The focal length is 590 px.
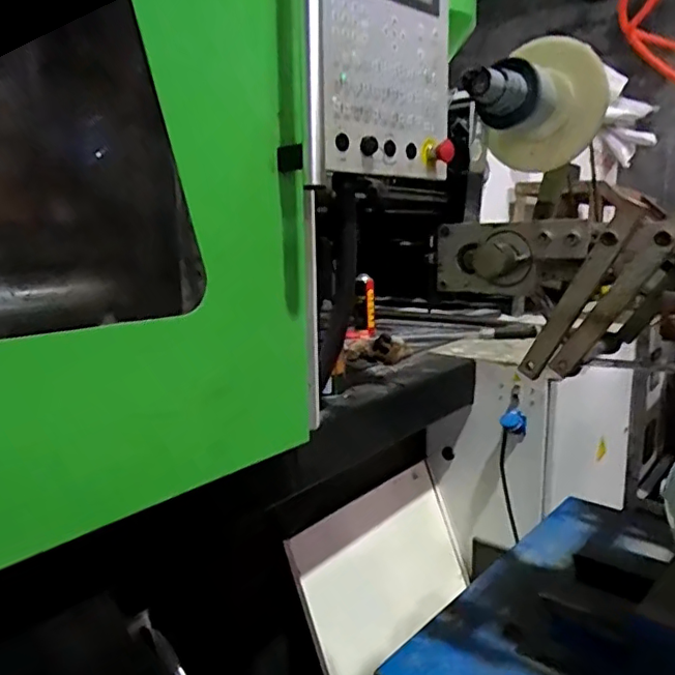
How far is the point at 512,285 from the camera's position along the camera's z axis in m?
0.557

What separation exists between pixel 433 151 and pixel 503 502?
0.881 m

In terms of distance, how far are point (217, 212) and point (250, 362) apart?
0.203m

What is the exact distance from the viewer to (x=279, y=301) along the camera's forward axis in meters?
0.827

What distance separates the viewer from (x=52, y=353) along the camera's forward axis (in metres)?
0.559

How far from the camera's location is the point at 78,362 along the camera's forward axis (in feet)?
1.965

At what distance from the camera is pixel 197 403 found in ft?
2.452

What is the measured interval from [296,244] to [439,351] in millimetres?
799

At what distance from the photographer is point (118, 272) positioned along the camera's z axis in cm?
86.6

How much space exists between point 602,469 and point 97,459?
144.3 cm

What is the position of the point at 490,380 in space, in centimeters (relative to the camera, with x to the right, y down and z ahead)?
(38.1, 10.7, 146.2)

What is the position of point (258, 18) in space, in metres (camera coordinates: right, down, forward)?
(-0.098, -0.395, 0.725)

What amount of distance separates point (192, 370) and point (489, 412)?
3.149 feet

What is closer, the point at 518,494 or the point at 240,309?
the point at 240,309

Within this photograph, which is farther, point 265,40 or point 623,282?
point 265,40

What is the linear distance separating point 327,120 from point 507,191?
1329 mm

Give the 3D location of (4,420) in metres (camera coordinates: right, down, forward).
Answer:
(-0.338, 0.085, 0.594)

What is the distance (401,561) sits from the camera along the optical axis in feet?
4.318

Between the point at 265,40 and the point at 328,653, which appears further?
the point at 328,653

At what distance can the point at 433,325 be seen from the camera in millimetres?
1956

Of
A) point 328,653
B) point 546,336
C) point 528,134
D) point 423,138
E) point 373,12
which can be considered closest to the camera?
point 546,336

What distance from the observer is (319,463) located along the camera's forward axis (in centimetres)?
101.9

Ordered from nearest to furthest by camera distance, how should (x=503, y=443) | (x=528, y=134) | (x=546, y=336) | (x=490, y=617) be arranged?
(x=546, y=336) → (x=528, y=134) → (x=490, y=617) → (x=503, y=443)
